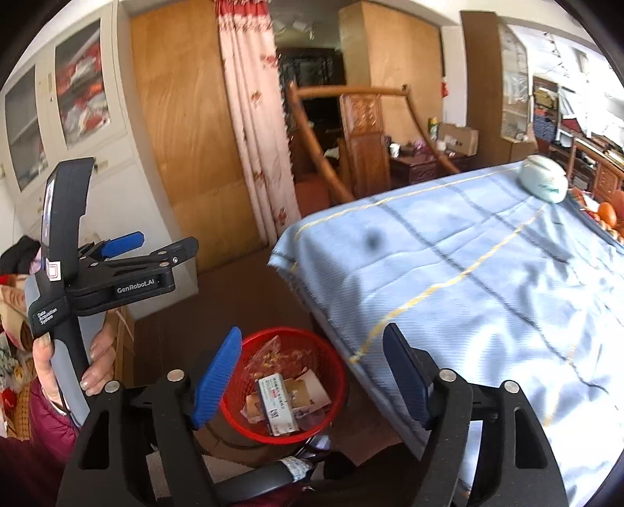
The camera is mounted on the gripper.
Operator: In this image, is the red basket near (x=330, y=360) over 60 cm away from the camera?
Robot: no
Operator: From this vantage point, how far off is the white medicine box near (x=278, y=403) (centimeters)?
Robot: 32.3
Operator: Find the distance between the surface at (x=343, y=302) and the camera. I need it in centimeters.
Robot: 21.7
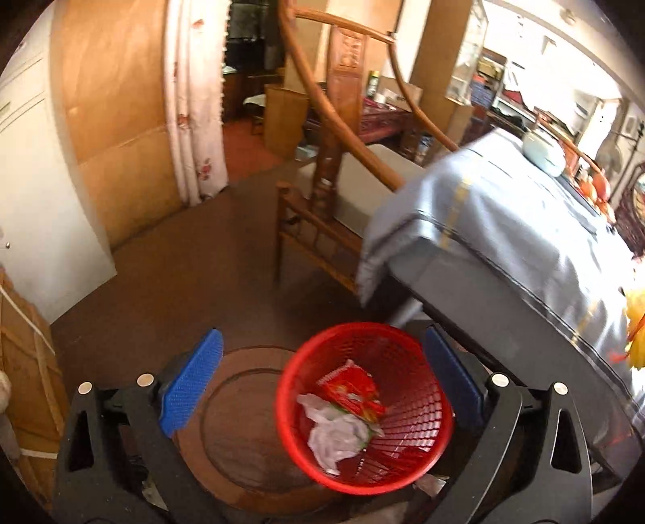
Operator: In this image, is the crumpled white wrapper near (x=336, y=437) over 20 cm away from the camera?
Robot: yes
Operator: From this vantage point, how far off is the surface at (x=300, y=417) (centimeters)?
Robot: 28.7
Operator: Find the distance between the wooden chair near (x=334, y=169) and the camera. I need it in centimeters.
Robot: 54.2
